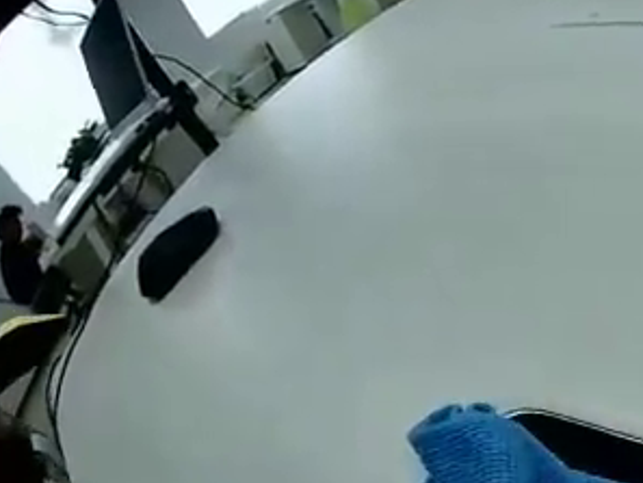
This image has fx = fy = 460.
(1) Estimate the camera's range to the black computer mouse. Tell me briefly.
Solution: I'd say 41.4 centimetres.
